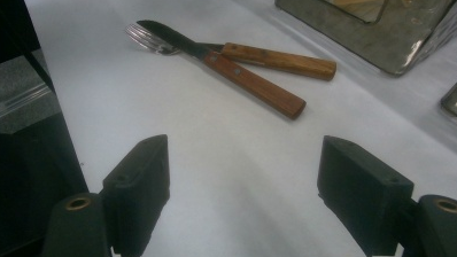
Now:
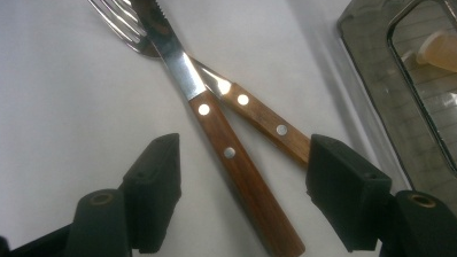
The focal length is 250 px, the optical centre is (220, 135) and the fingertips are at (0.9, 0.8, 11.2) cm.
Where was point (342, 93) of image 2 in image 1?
[294, 32]
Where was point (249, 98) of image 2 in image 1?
[238, 45]
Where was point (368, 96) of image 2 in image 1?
[309, 27]
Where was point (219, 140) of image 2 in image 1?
[228, 68]
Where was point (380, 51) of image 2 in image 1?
out of view
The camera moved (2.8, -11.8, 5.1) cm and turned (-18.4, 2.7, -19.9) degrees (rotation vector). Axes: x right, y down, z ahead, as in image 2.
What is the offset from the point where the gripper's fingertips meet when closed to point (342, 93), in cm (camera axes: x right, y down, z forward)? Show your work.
In image 1: (294, 32)
Lens distortion: small
With the camera's turn undone = (294, 32) rotated by (18.4, -2.7, 19.9) degrees = (345, -37)
Shift in y = -37 − 93 = -130 px
Pixels from centre = -37 − 135 = -172 px
Depth = (focal length × move down − pixels from centre × move ahead) ÷ shift = (250 × (-11.8) − (-172) × 5.1) ÷ (-130) = (-2950 − (-877.2)) ÷ (-130) = -2072.8 ÷ (-130) = 15.9 cm
Right of the camera = (x − centre x) × depth ÷ focal length = (342 − 220) × 15.9 ÷ 250 = 7.8 cm
Down from the camera = (y − centre y) × depth ÷ focal length = (93 − 135) × 15.9 ÷ 250 = -2.7 cm
From the fingertips = (right, down, depth) − fingertips = (7.8, -2.7, 15.9) − (0.9, 0.8, 11.2) = (6.9, -3.5, 4.7) cm
Would the fingertips close on that exact spot? no
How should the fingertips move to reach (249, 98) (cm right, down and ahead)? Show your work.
In image 1: (238, 45)
Lens distortion: small
With the camera's turn undone = (238, 45) rotated by (18.4, -2.7, 19.9) degrees = (279, -46)
Shift in y = -46 − 98 = -144 px
Pixels from centre = -46 − 135 = -181 px
Depth = (focal length × move down − pixels from centre × move ahead) ÷ shift = (250 × (-11.8) − (-181) × 5.1) ÷ (-144) = (-2950 − (-923.1)) ÷ (-144) = -2026.9 ÷ (-144) = 14.1 cm
Right of the camera = (x − centre x) × depth ÷ focal length = (249 − 220) × 14.1 ÷ 250 = 1.6 cm
Down from the camera = (y − centre y) × depth ÷ focal length = (98 − 135) × 14.1 ÷ 250 = -2.1 cm
From the fingertips = (right, down, depth) − fingertips = (1.6, -2.1, 14.1) − (0.9, 0.8, 11.2) = (0.7, -2.9, 2.9) cm
Would the fingertips close on that exact spot? no
